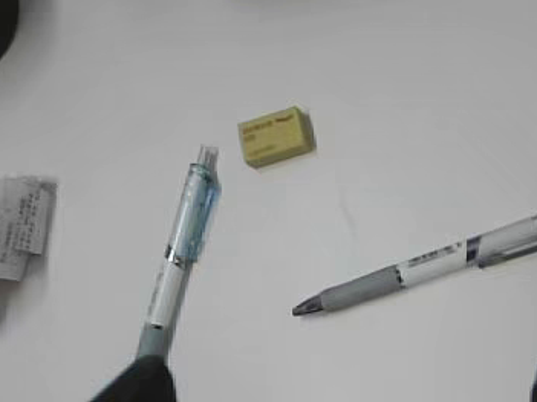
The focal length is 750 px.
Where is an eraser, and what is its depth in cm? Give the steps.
Location: (276, 136)
Endpoints: (243, 148), (311, 126)
Span in the image = sqrt((311 - 243)^2 + (148 - 126)^2) = 71 px
Real span ≈ 3.5 cm
Distance from the camera = focal length * real span / span in the image = 750 * 3.5 / 71 = 37.0 cm
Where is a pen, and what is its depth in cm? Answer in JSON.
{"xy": [534, 234], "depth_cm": 32.7}
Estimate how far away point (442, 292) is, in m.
0.339
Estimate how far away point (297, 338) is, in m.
0.352
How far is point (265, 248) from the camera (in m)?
0.363
